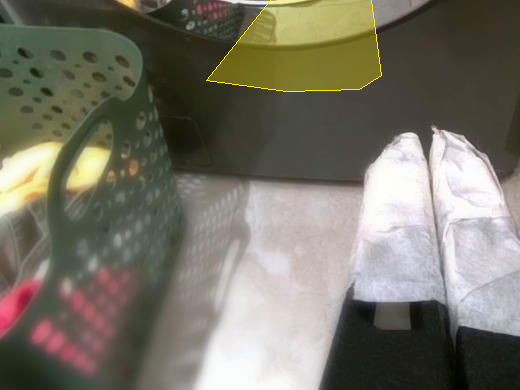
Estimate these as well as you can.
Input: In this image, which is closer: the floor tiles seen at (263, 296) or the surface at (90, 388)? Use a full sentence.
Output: Comparing the floor tiles seen at (263, 296) and the surface at (90, 388), the smaller distance from the camera belongs to the surface at (90, 388).
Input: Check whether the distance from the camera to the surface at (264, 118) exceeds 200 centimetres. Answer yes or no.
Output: No
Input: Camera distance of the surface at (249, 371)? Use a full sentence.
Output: From the viewpoint of this photo, the surface at (249, 371) is 75 centimetres away.
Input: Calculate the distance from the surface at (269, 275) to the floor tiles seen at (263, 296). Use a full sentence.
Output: The vector from the surface at (269, 275) to the floor tiles seen at (263, 296) has a length of 3 centimetres.
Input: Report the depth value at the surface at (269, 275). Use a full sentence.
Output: Along the camera's viewing axis, the surface at (269, 275) is 82 centimetres out.
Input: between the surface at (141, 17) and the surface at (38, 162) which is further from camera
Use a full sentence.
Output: Of the surface at (141, 17) and the surface at (38, 162), the one sitting further away is the surface at (38, 162).
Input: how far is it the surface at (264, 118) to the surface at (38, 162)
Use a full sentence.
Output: In the real scene, the surface at (264, 118) and the surface at (38, 162) are separated by 30 centimetres, point to point.
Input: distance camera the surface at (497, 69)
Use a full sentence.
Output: The camera sees the surface at (497, 69) at a depth of 63 centimetres.
